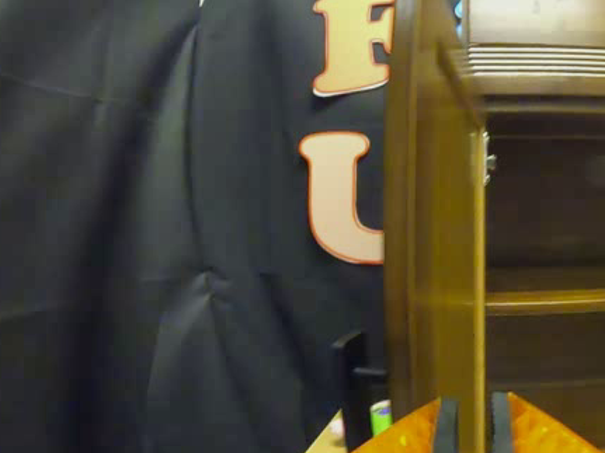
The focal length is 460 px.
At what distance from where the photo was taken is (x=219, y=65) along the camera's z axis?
0.599m

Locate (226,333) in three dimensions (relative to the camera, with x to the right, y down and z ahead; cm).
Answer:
(-11.7, 16.9, 62.6)

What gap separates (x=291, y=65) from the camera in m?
0.559

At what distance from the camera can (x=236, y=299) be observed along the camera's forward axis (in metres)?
0.619

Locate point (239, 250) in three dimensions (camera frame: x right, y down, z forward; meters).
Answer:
(-0.088, 0.037, 0.611)

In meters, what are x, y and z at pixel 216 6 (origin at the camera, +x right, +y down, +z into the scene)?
(-0.157, -0.359, 0.599)

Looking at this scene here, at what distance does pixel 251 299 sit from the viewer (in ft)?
2.002

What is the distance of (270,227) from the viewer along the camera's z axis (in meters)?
0.590

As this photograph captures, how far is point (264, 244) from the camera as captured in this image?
0.597 m

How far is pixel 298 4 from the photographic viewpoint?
54.9 cm

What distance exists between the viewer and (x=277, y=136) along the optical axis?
1.886ft

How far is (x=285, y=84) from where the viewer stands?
0.565m
